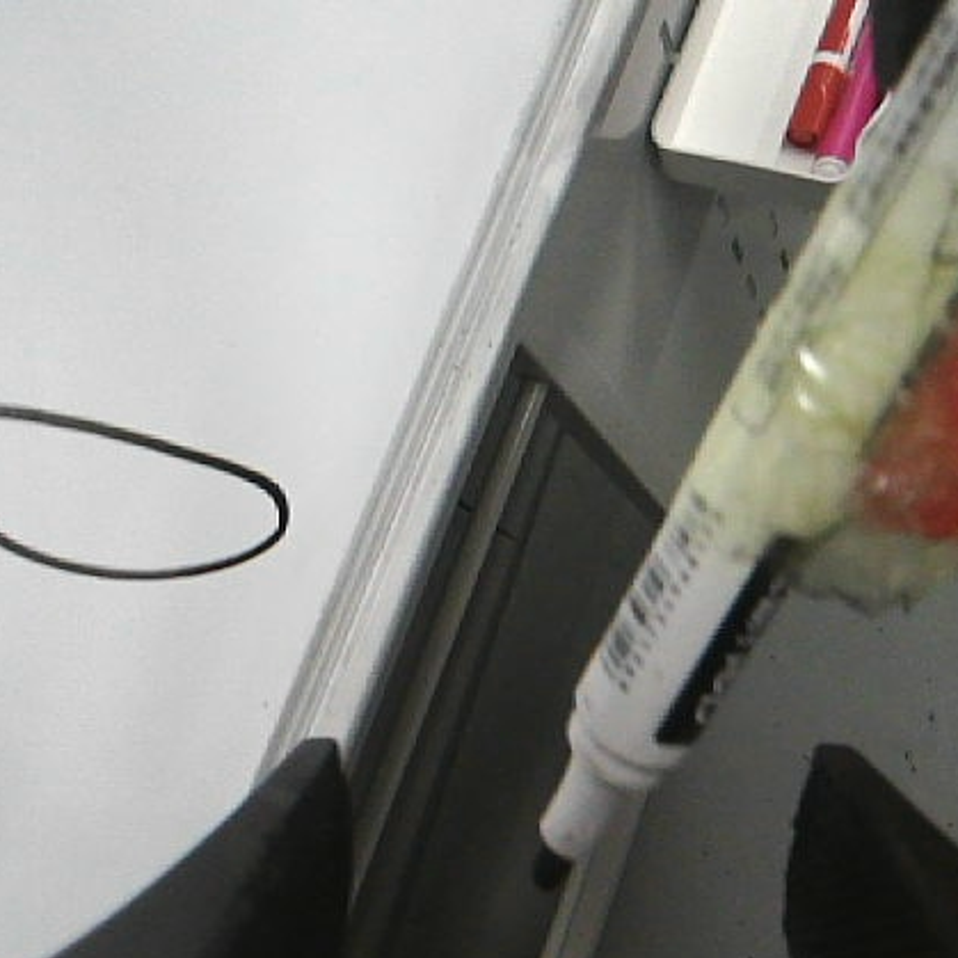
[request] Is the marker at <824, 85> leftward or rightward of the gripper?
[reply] right
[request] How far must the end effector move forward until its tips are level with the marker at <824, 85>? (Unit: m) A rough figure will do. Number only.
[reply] 0.38
